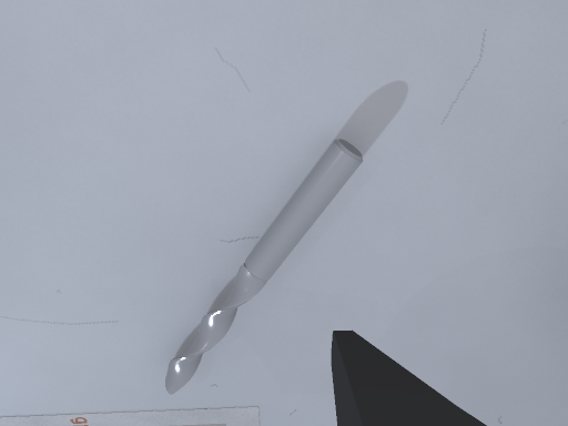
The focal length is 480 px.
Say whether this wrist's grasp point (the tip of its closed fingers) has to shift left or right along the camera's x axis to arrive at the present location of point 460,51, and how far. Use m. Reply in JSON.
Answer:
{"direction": "right", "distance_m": 0.070}

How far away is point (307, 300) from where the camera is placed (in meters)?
0.155

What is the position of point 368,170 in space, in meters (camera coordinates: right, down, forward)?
(0.024, -0.012, 0.132)

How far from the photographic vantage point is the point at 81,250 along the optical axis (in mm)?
142

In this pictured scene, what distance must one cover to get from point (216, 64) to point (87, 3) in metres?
0.032

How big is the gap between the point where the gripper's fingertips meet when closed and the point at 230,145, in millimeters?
56

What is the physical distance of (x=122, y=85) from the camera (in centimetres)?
11.8

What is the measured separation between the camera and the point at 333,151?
12.1cm

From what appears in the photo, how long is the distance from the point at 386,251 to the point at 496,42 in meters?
0.064

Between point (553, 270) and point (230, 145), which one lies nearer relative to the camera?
point (230, 145)

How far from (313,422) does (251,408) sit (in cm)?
2.6

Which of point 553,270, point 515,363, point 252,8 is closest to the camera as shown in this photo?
point 252,8

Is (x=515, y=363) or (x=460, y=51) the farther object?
(x=515, y=363)

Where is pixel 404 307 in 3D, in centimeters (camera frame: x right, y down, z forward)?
(4.0, 3.2, 15.8)

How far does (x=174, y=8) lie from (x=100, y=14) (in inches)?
0.68

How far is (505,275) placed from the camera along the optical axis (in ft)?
0.500

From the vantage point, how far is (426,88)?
0.121 meters

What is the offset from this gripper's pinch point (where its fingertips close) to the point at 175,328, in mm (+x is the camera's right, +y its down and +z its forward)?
(-10, 12, 64)

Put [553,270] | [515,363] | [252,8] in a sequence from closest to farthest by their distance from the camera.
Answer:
[252,8] → [553,270] → [515,363]

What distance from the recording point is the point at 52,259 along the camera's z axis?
0.143 m

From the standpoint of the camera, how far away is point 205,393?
17.5 centimetres

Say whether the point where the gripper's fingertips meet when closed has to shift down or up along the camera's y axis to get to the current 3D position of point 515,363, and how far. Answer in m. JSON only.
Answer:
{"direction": "down", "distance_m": 0.028}

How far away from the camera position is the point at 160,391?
17.4 centimetres

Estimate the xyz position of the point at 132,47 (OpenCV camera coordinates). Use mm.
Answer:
(-36, -40, 114)

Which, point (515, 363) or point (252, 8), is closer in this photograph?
point (252, 8)

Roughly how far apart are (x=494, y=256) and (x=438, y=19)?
0.247 ft
